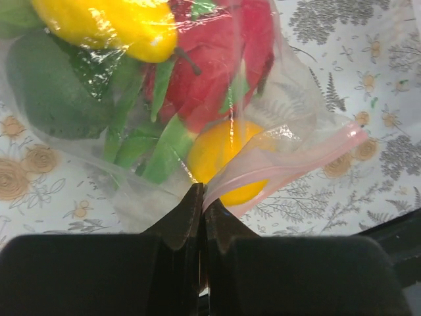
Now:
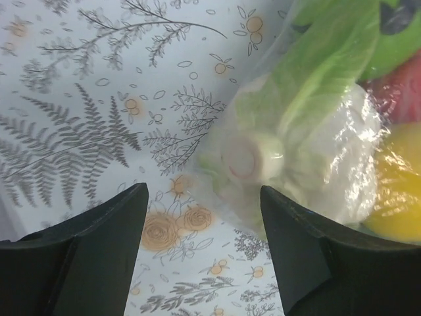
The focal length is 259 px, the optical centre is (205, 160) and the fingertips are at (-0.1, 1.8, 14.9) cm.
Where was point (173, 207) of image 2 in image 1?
[12, 151]
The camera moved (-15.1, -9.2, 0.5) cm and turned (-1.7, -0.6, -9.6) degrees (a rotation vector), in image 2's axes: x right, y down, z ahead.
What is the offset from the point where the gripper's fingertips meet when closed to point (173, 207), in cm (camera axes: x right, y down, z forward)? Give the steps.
Match in image 1: (12, 151)
Lens distortion: small
Without the rotation = (12, 151) rotated by (1.7, 0.6, 9.6) degrees = (20, 112)
Disparity in x = 20 − 173 = -153 px
Pixels from centre = 20 − 205 = -185 px
Depth = (focal length × move right − pixels from centre × move ahead) / disparity = (259 × (-15.1) − (-185) × 0.5) / (-153) = (-3910.9 − (-92.5)) / (-153) = -3818.4 / (-153) = 25.0 cm
Right of the camera = (x − centre x) × depth / focal length = (173 − 205) × 25.0 / 259 = -3.1 cm
Down from the camera = (y − centre y) × depth / focal length = (207 − 160) × 25.0 / 259 = 4.5 cm
Offset = (right, down, depth) − fingertips = (-3.1, 4.5, 25.0) − (-0.1, 1.8, 14.9) = (-3.0, 2.7, 10.1) cm
Would closing now pinch that exact spot? no
